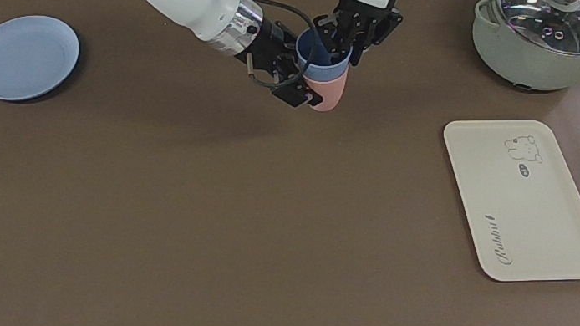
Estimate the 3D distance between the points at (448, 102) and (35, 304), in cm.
84.9
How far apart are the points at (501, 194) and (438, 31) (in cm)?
40.0
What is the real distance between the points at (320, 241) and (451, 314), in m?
0.233
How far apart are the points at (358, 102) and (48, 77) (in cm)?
64.6
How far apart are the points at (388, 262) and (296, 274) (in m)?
0.159
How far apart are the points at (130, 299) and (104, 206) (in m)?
0.171
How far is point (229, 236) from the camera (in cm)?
89.2
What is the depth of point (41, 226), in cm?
89.4
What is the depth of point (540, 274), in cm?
85.6
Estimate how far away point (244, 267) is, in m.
0.860
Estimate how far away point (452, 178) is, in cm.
95.5
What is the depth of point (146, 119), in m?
1.024
